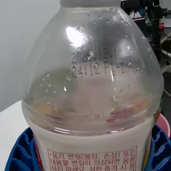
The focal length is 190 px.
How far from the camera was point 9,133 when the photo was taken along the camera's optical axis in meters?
0.882

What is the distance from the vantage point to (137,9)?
82.7cm

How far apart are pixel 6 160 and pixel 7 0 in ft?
3.896

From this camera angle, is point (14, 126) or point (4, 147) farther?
point (14, 126)

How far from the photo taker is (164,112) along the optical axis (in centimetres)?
196.4

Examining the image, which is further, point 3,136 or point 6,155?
point 3,136

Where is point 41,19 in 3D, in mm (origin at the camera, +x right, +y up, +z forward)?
(-400, 599, 1666)

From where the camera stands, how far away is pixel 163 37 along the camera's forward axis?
1.835m

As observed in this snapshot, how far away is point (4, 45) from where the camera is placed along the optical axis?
1484 millimetres

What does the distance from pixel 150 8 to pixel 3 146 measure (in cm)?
86.6

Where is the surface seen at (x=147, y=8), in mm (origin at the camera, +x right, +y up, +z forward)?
(283, 347, 807)

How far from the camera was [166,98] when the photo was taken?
214.3 centimetres

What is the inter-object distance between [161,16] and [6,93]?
1331 millimetres

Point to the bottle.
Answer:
(91, 89)

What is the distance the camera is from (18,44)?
1.566 meters

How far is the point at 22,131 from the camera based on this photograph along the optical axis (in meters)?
0.873

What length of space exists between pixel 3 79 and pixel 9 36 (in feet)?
1.157
